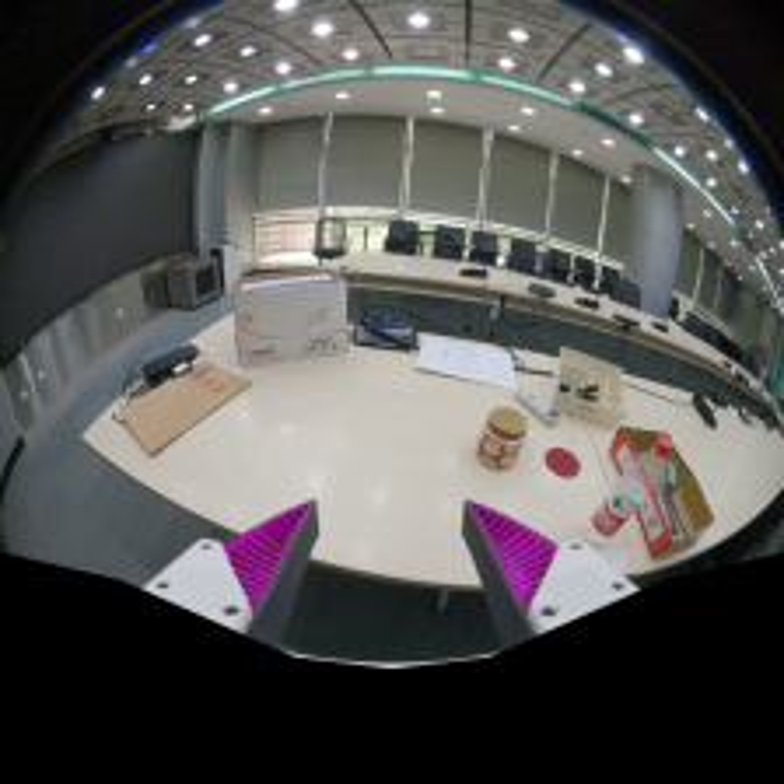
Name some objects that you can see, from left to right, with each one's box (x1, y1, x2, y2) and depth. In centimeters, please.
1. brown paper envelope: [126, 368, 252, 455]; 57.8 cm
2. black electronic device: [144, 343, 200, 385]; 70.9 cm
3. white cardboard box: [234, 266, 350, 368]; 75.2 cm
4. black office chair: [385, 220, 420, 256]; 438.9 cm
5. white paper sheet: [416, 332, 518, 388]; 91.6 cm
6. black office chair: [434, 224, 466, 259]; 427.2 cm
7. black office chair: [469, 231, 497, 266]; 446.3 cm
8. white power strip: [514, 388, 560, 427]; 72.8 cm
9. black office chair: [546, 248, 570, 284]; 451.1 cm
10. beige box: [553, 346, 623, 427]; 76.2 cm
11. black office chair: [574, 256, 598, 290]; 444.1 cm
12. clear plastic bottle: [588, 476, 648, 546]; 34.2 cm
13. black office chair: [609, 280, 640, 308]; 276.7 cm

